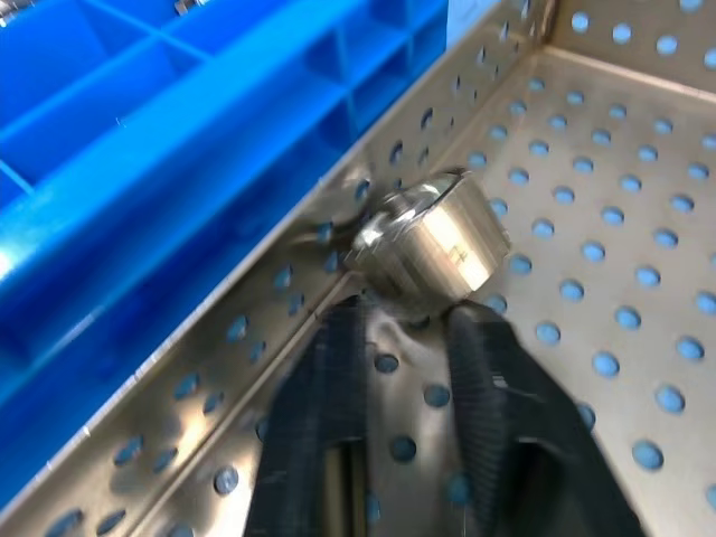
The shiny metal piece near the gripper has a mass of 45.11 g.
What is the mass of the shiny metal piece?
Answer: 45.11 g
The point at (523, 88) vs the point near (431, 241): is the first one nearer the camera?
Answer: no
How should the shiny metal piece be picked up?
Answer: Grip it gently but firmly on opposite sides, since its smooth surface could slip.
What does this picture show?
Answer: It shows a gripper's dark fingers close to a shiny metal part in a perforated metal tray, beside a blue divided container.
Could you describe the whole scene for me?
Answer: A gripper with two dark fingers reaches into a metal tray full of round holes, where a shiny, rounded metal piece sits against the side wall. Next to the tray is a bright blue plastic container divided into compartments. A light blue surface shows through the holes.
